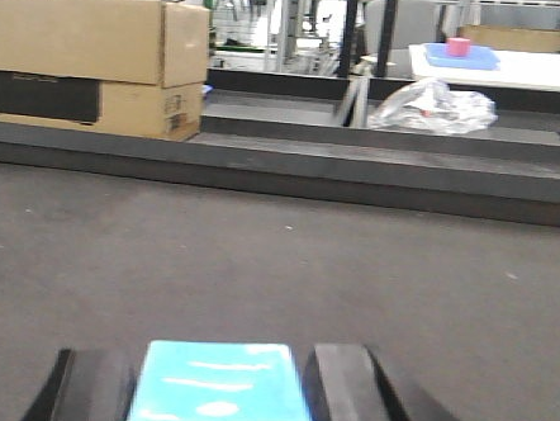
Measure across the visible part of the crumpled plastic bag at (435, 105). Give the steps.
Real size: about 28.9 cm
Endpoints: (383, 101), (495, 111)
Size in pixels = sqrt((495 - 383)^2 + (111 - 101)^2) = 112 px
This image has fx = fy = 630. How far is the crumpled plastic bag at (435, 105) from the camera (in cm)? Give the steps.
Depth = focal length * real size / size in pixels = 630 * 28.9 / 112 = 162.6 cm
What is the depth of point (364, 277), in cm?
81.5
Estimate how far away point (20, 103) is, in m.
1.106
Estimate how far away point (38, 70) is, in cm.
106.8
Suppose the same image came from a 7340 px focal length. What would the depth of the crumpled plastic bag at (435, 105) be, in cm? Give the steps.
Depth = focal length * real size / size in pixels = 7340 * 28.9 / 112 = 1894.0 cm
